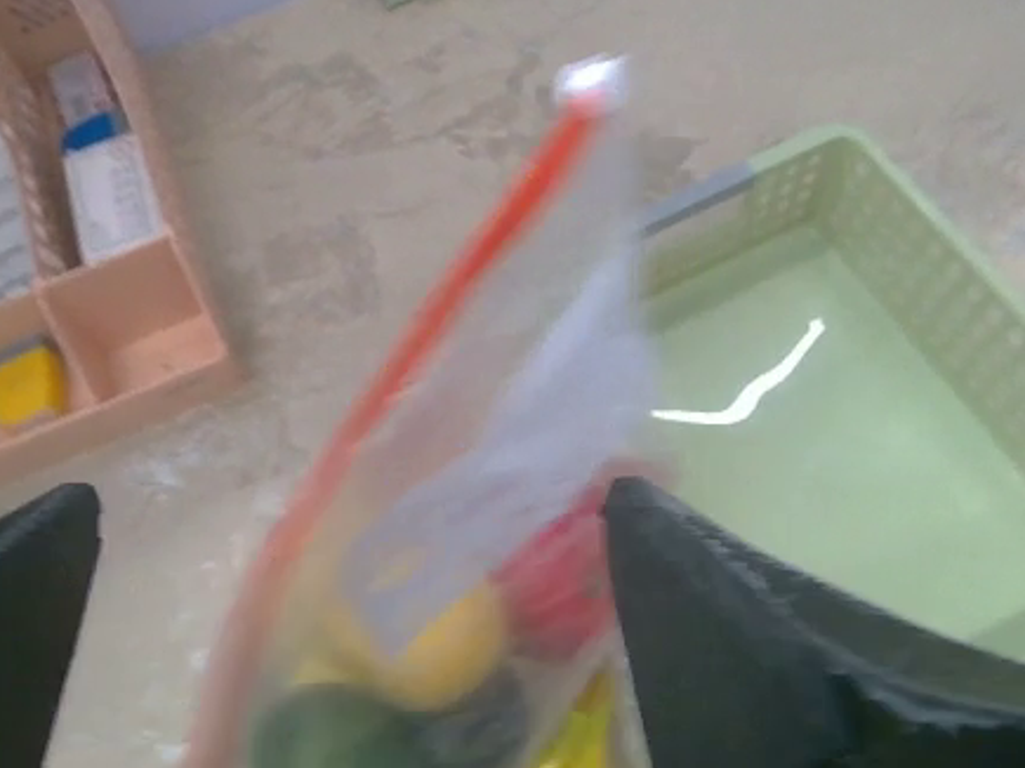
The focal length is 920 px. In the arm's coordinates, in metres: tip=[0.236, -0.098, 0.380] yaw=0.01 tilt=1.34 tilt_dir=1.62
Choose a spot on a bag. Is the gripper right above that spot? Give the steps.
Bag: pixel (418, 729)
Going straight down, the gripper lands at: (462, 679)
Gap right in the image ≈ -0.017 m
Gap up in the image ≈ -0.015 m
Image right, in the arm's axes = (cos(yaw), sin(yaw)) = (cos(0.01), sin(0.01)) = (1.000, 0.010)
Image up, in the arm's axes = (-sin(yaw), cos(yaw)) = (-0.010, 1.000)
Move = gap right × image right + gap up × image up = -0.017 × (1.000, 0.010) + (-0.015) × (-0.010, 1.000) = (-0.017, -0.015) m
Target = tip + move = (0.236, -0.098) + (-0.017, -0.015) = (0.219, -0.113) m
Distance to move = √((-0.017)² + (-0.015)²) = 0.023 m
Lined up (within 0.02 m)? 0.023 ≥ 0.02, so no
